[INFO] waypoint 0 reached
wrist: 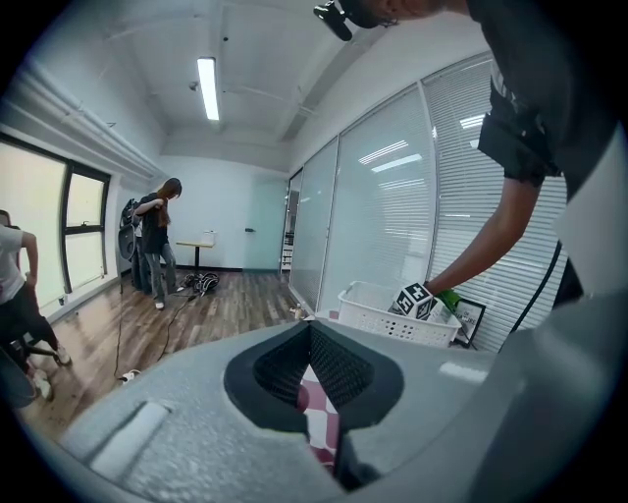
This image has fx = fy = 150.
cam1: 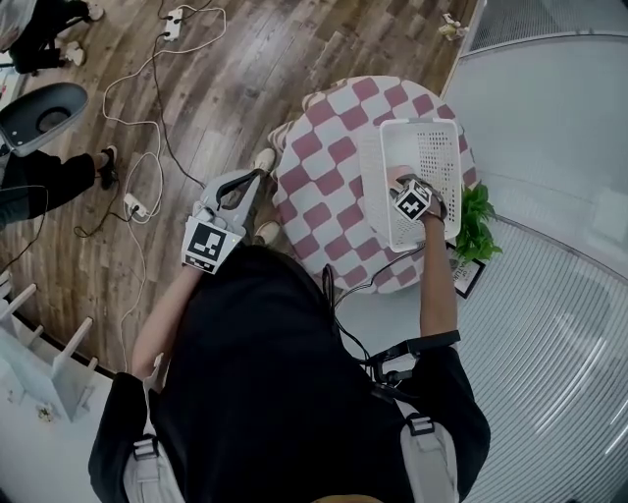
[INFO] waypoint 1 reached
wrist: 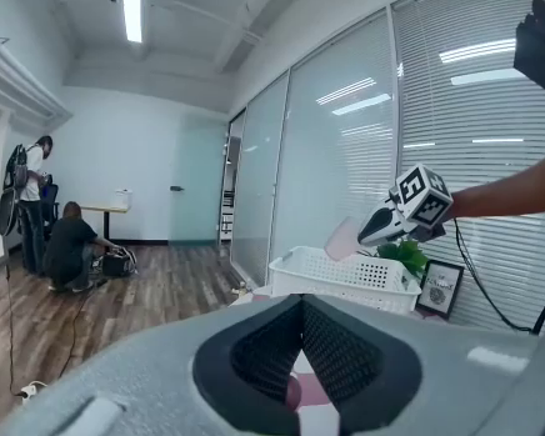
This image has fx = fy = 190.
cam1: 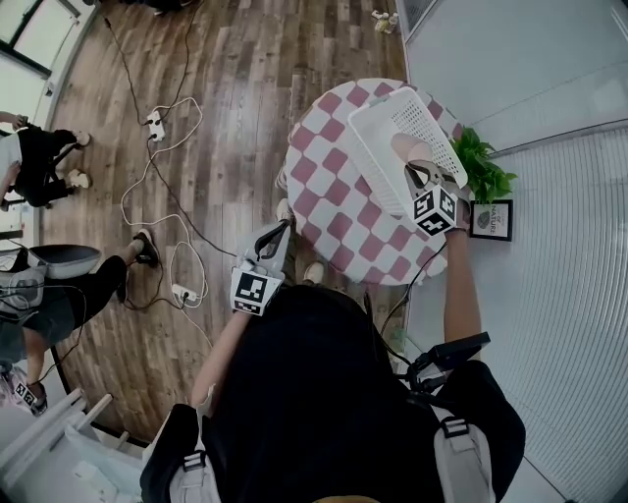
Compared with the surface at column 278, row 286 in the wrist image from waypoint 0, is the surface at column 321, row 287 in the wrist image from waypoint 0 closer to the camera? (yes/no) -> yes
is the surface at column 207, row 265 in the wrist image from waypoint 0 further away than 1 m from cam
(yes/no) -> yes
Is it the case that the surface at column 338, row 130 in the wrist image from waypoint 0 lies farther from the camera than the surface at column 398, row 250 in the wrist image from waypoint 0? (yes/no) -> yes
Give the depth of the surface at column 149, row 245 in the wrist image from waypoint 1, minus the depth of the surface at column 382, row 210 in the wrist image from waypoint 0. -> 2.03 m
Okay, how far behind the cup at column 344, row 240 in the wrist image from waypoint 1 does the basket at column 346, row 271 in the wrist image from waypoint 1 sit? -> 0.19 m
